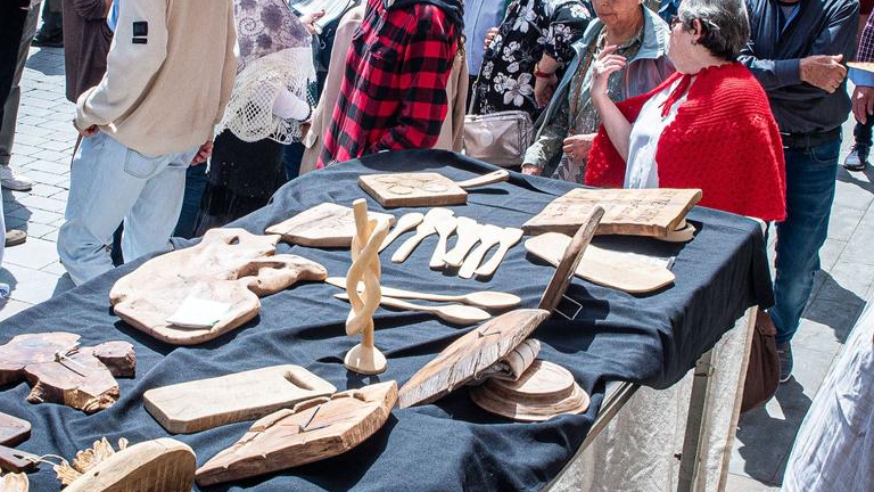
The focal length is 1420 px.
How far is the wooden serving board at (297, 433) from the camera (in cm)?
259.0
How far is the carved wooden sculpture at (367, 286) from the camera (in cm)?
303.3
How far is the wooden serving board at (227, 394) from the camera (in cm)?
279.5
